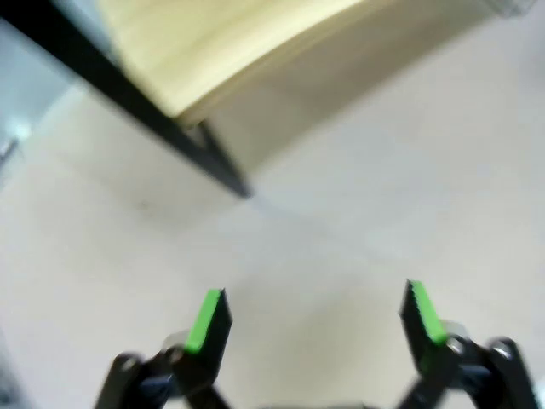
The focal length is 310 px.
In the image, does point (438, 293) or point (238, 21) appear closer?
point (238, 21)

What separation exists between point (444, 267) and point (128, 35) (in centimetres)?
28.7

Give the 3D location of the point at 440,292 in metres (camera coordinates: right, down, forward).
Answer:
(0.150, 0.075, 0.242)

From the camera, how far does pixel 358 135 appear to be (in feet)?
0.865

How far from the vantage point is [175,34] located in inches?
4.45

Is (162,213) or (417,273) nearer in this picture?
(417,273)

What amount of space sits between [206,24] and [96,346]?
312mm

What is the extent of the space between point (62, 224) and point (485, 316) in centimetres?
44.6

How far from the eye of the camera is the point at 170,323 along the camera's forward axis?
26.2cm

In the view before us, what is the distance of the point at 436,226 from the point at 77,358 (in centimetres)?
39.2

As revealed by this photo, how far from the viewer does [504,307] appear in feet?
0.761

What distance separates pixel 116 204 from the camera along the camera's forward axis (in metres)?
0.280

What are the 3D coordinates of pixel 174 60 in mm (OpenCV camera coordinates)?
(-40, -60, 111)

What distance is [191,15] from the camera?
114 millimetres

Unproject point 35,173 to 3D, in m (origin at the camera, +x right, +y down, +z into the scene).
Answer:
(-0.291, -0.043, 0.298)

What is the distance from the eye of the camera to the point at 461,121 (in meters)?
0.254

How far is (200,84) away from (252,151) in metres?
0.164

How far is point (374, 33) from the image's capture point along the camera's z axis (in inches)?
10.72

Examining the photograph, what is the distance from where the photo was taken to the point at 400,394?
9.24 inches

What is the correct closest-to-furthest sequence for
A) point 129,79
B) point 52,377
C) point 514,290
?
point 129,79 → point 514,290 → point 52,377

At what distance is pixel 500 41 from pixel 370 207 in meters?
0.272

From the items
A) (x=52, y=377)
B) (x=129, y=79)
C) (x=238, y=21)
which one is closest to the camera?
(x=129, y=79)

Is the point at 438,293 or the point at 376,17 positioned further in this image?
the point at 376,17
